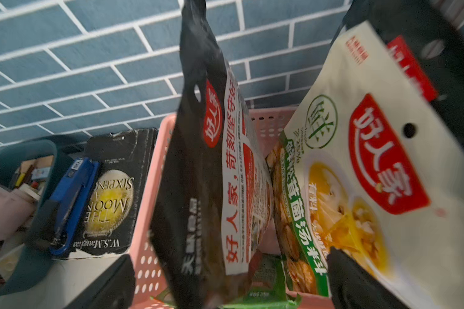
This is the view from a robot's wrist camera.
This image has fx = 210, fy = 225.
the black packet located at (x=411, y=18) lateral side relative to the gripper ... right
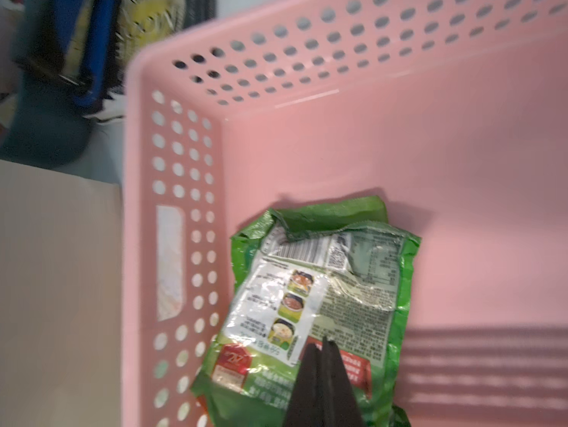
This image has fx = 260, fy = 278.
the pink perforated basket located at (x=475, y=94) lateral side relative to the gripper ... right
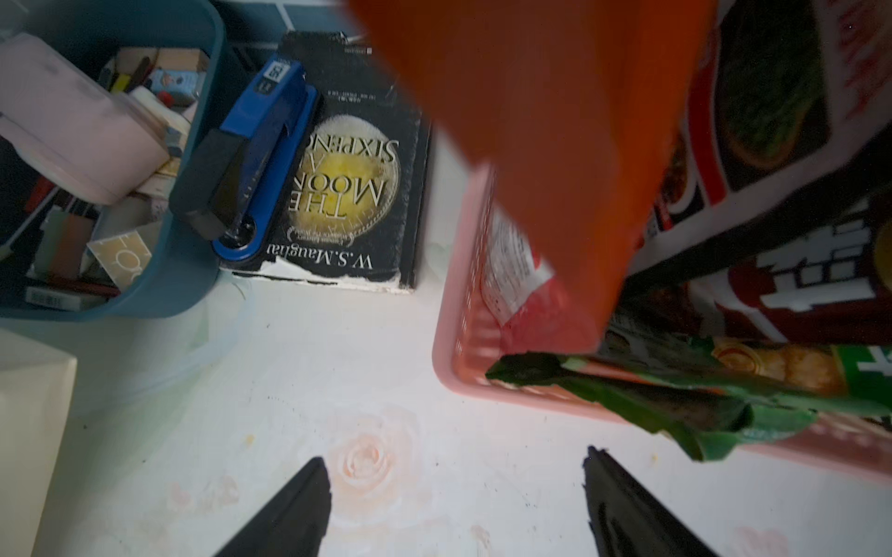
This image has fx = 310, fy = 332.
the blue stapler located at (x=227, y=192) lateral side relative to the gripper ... left
